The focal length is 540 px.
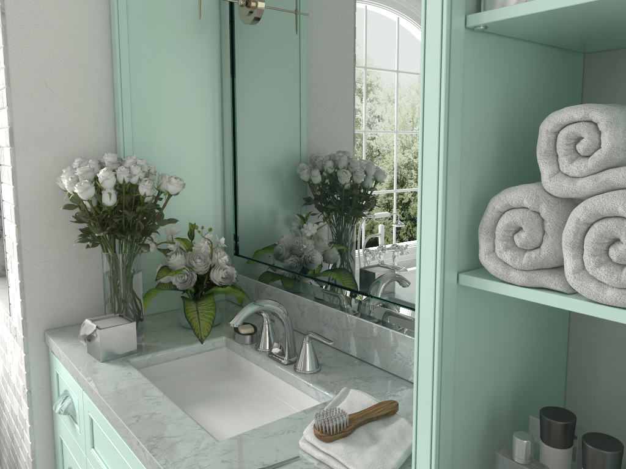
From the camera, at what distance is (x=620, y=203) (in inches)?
27.3

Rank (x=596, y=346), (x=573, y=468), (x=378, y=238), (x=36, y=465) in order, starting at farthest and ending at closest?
(x=573, y=468)
(x=36, y=465)
(x=378, y=238)
(x=596, y=346)

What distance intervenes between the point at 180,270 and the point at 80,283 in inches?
17.3

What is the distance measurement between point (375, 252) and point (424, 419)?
73cm

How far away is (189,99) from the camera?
2.17 meters

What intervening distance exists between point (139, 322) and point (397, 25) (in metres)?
1.29

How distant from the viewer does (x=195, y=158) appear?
7.25ft

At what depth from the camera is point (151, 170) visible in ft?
6.16

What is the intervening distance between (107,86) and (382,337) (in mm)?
1354

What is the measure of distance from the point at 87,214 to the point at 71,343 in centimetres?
45

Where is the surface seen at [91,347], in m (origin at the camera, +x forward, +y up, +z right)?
(1.73, -0.43, -0.71)

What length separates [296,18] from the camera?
183 centimetres

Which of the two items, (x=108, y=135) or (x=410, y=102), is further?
(x=108, y=135)

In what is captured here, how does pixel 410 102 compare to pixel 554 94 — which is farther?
pixel 410 102

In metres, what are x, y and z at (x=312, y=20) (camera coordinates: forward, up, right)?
(1.77, 0.63, 0.00)

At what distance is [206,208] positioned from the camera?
2.26 meters

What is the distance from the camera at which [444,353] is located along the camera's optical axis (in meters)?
0.90

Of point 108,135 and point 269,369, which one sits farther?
point 108,135

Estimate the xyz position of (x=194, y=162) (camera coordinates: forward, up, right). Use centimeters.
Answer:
(220, 20, -48)

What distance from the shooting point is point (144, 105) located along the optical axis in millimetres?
2058

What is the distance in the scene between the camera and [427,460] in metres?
0.93

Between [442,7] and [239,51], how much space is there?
1.43 metres

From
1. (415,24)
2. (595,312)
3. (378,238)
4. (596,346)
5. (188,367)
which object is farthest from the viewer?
(188,367)
